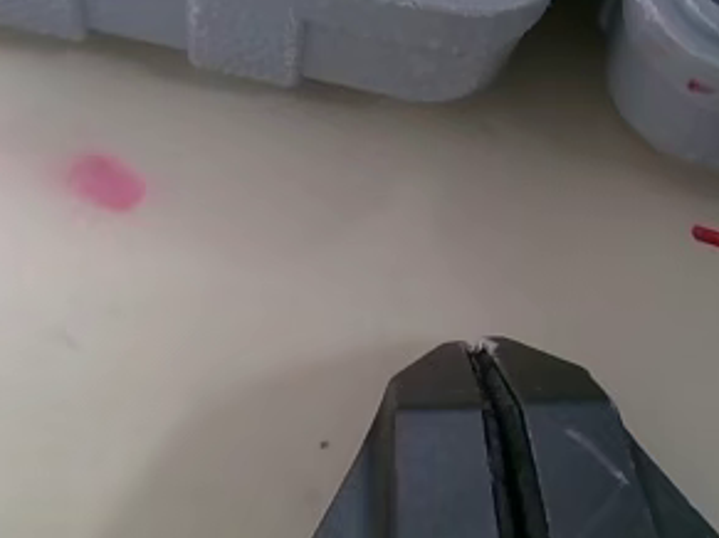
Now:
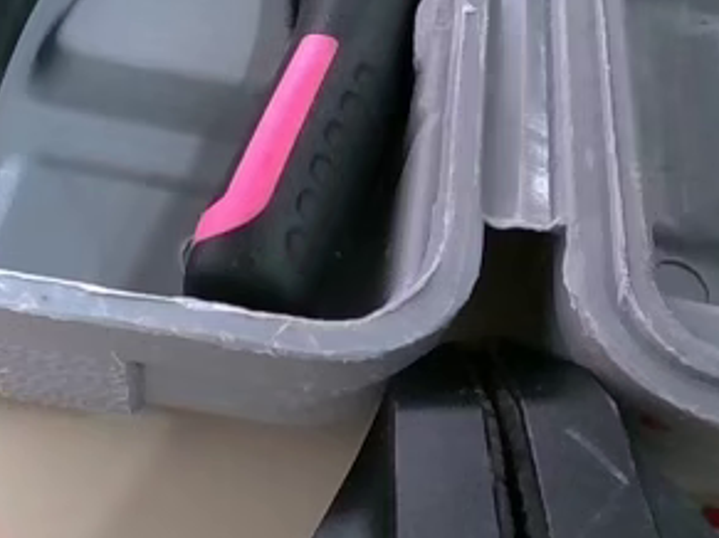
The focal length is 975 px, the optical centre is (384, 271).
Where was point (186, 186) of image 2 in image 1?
out of view
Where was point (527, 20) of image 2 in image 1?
out of view
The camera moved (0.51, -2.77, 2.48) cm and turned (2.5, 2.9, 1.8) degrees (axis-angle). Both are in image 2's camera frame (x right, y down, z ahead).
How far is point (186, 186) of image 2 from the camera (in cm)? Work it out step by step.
Match in image 1: out of view, so can't triangulate
Depth ≈ 10.1 cm
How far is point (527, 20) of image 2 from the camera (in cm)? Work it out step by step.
Match in image 1: out of view, so can't triangulate
Depth ≈ 9.7 cm
